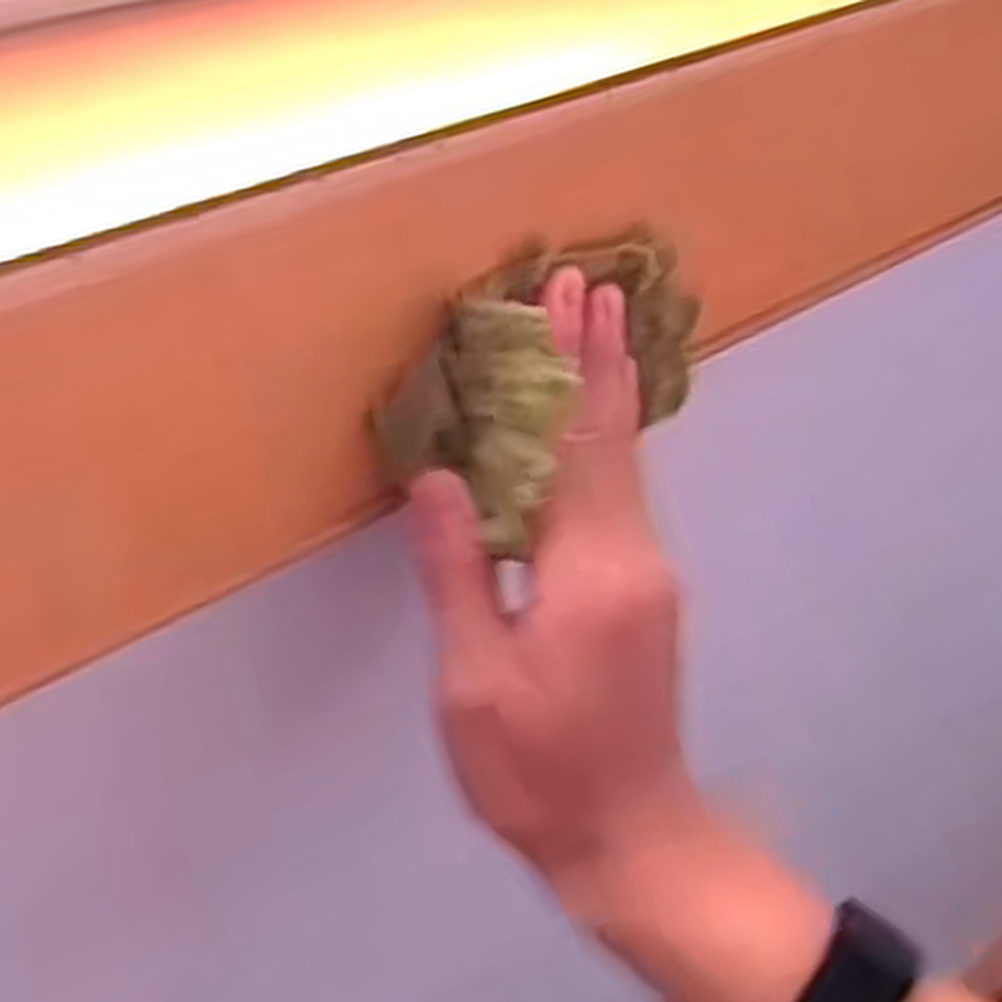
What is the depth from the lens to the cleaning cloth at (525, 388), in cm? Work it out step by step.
Edge pixels: (396, 491), (656, 235)
True size across the line of sight ≈ 10.0 cm
Apparent size = √((656 - 396)² + (491 - 235)²) = 365 px
Focal length ≈ 1500 px
Depth = focal length · true size / apparent size = 1500 · 10.0 / 365 = 41.1 cm
